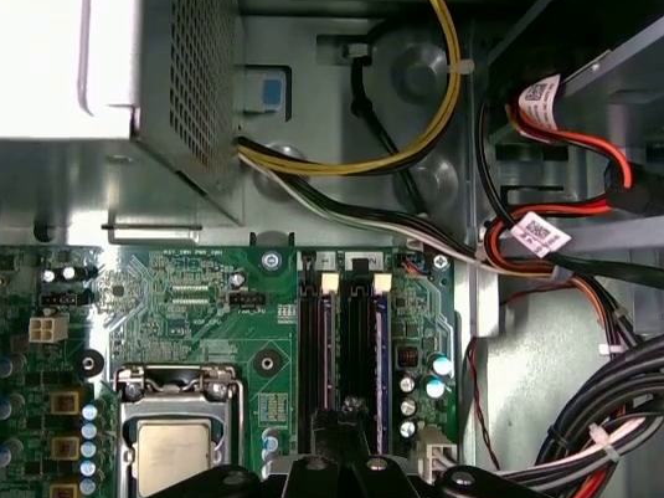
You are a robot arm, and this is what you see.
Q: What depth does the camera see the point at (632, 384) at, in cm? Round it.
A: 16
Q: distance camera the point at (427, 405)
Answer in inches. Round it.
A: 8
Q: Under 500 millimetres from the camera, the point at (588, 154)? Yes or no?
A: yes
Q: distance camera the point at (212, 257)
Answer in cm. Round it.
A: 21
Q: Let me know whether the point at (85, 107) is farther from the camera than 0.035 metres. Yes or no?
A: yes
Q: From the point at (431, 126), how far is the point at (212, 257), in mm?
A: 104
